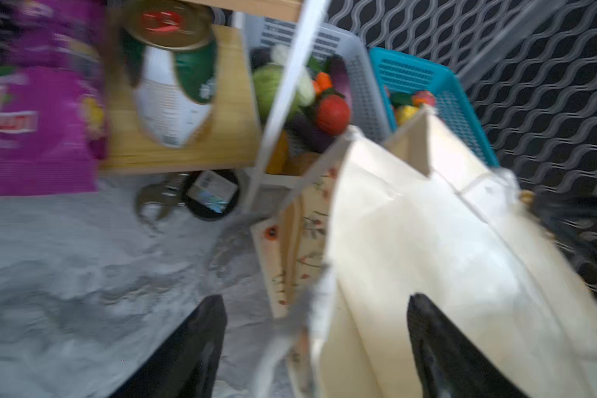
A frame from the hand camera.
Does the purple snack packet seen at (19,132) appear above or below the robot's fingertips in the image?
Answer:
above
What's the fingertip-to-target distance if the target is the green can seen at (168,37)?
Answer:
about 0.177 metres
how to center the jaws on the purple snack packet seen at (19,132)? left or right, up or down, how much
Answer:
0.198 metres to the left, 0.024 metres up
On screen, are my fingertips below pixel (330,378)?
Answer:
no
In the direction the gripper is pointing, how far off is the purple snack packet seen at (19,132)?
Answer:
about 0.106 metres
